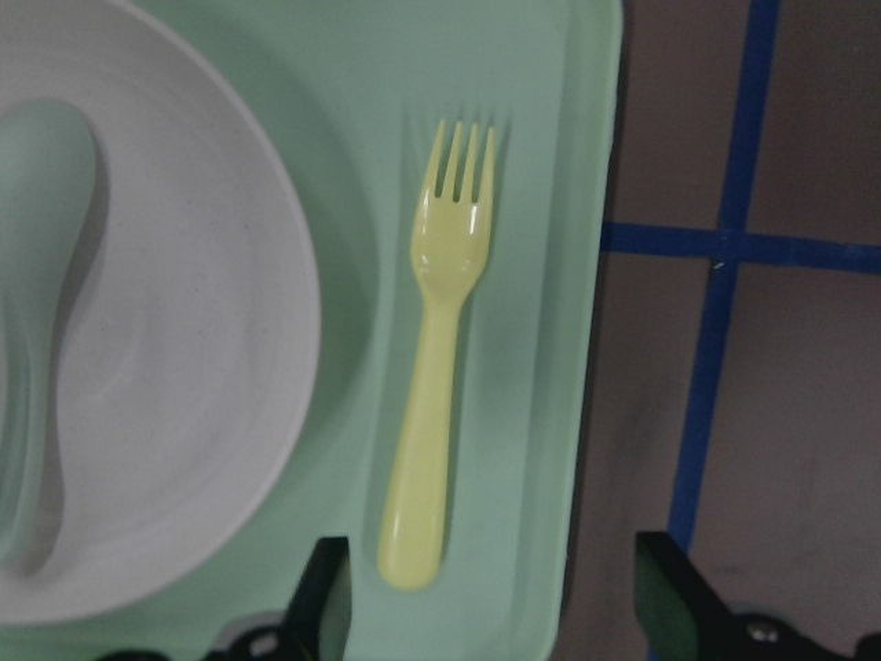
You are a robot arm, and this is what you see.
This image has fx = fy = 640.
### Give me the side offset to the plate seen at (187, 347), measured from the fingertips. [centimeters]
left by 9.9 centimeters

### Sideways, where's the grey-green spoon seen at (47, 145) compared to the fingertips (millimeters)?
left by 137 millimeters

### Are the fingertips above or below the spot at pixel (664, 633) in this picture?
above

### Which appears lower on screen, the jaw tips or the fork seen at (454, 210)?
the jaw tips

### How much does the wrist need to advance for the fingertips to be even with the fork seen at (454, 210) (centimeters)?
5.9 centimeters

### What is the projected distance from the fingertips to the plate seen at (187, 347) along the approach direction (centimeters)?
5.9 centimeters

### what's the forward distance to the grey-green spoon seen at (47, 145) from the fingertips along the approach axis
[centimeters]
5.0 centimeters

